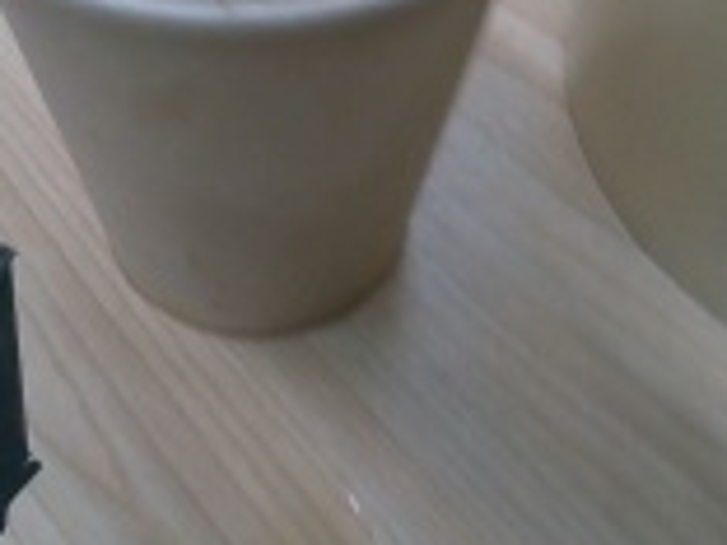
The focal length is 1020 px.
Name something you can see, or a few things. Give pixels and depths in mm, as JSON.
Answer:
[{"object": "paper cup", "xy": [249, 20], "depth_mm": 91}]

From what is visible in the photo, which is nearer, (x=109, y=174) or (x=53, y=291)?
(x=109, y=174)

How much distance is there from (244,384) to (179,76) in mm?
71

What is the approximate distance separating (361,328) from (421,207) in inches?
1.06

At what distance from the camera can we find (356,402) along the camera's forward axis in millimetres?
160

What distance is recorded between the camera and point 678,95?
6.30 inches

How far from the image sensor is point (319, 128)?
0.368 feet

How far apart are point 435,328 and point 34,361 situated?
0.213ft

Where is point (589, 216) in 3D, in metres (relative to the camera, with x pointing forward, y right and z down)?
(0.182, 0.040, -0.010)

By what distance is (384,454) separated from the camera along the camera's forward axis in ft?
0.513

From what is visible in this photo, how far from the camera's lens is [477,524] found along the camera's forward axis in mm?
152

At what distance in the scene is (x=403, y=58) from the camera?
0.348 ft

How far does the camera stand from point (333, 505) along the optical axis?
0.152m

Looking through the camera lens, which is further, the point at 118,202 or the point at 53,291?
the point at 53,291

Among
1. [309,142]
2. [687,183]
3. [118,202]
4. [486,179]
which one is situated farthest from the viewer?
[486,179]

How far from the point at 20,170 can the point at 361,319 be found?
67mm

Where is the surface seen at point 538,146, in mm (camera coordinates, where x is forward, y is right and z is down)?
(189, 32, -23)

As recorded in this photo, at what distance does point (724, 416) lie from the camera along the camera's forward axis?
6.47 inches
